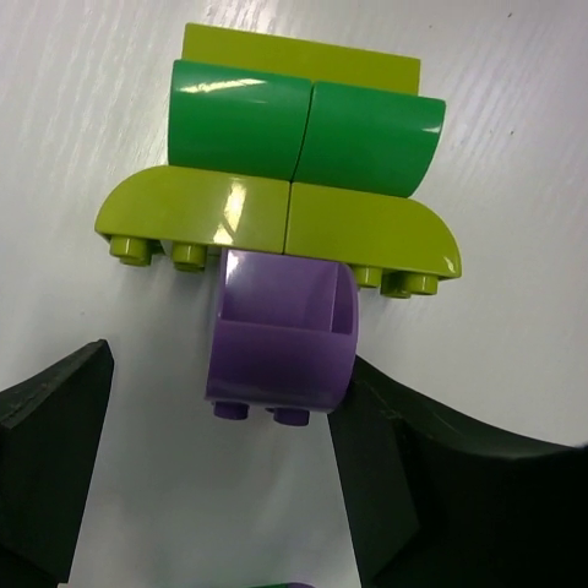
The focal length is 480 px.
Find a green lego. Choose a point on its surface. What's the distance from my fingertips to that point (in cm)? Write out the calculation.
Where the fingertips would meet: at (214, 354), depth ≈ 14.9 cm
Green lego: at (238, 119), depth ≈ 11.1 cm
Ahead = object depth - fingertip depth = 11.1 - 14.9 = -3.8 cm
Right of the fingertips ≈ 0.7 cm
Down from the fingertips ≈ -5.9 cm
Total distance = √(ahead² + right² + down²) = √((-3.8)² + 0.7² + (-5.9)²) = 7.1 cm
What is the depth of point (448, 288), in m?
0.166
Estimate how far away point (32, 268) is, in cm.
15.8
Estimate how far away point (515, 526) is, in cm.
5.4
